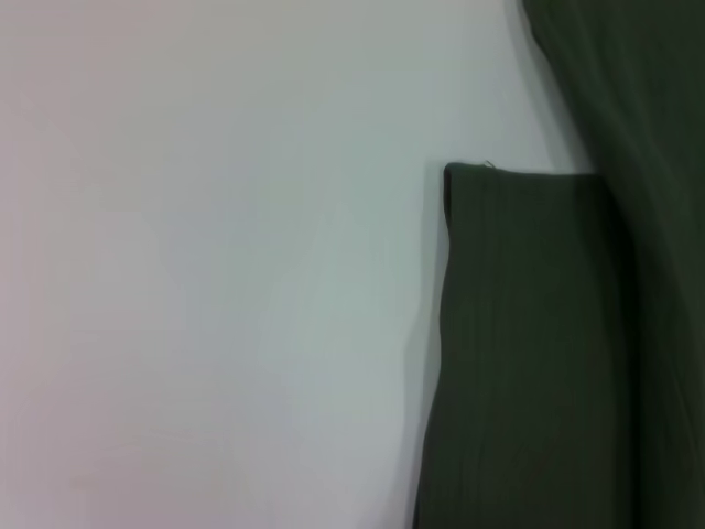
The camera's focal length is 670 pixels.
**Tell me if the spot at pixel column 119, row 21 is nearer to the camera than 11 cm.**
no

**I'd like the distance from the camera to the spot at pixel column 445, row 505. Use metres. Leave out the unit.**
0.21

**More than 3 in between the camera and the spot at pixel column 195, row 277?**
yes

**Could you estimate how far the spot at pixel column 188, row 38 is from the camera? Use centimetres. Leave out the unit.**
24

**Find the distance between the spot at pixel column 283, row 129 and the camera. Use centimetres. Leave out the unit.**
23

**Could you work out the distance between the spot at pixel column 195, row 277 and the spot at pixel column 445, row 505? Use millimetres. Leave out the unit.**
104

